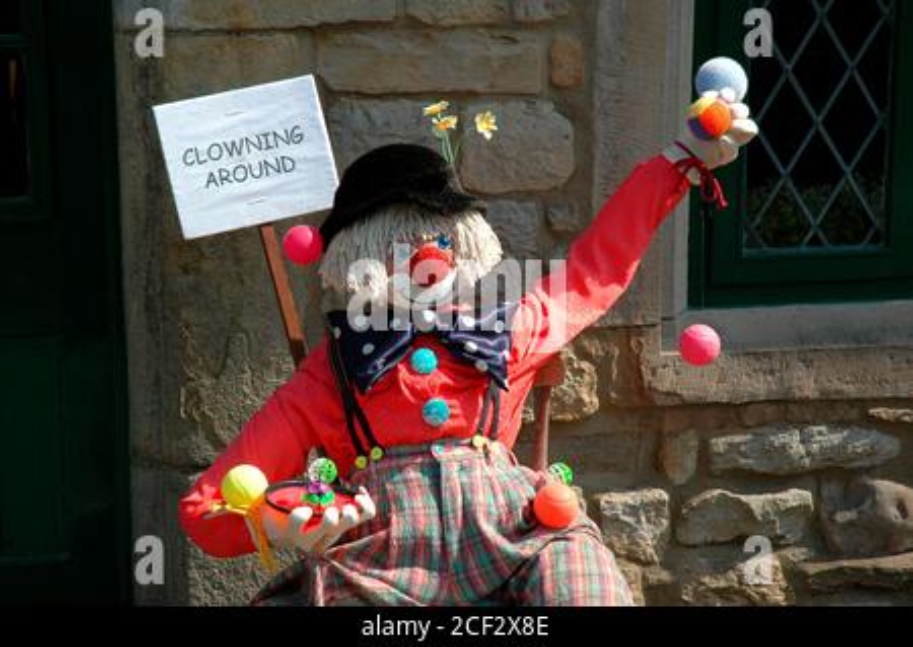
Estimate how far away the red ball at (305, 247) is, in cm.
378.7
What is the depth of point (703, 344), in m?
3.770
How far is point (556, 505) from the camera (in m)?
3.594
